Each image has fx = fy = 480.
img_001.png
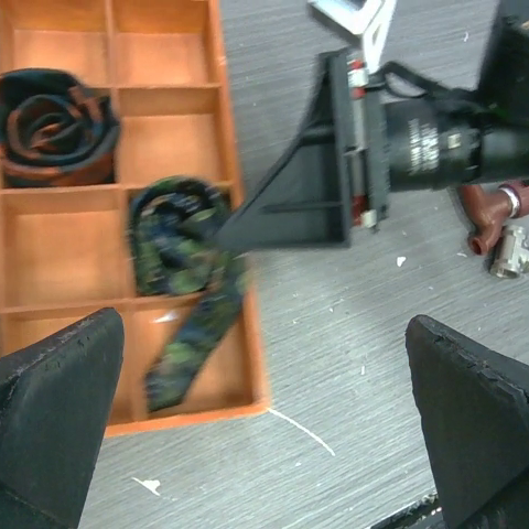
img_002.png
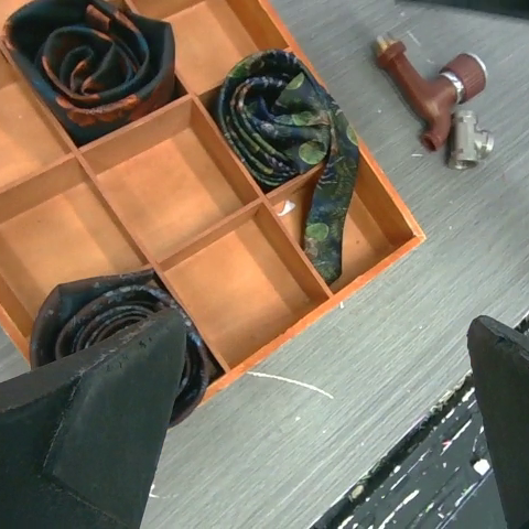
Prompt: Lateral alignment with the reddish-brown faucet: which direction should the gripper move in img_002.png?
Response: Right

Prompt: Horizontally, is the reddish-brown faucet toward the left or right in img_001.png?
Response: Right

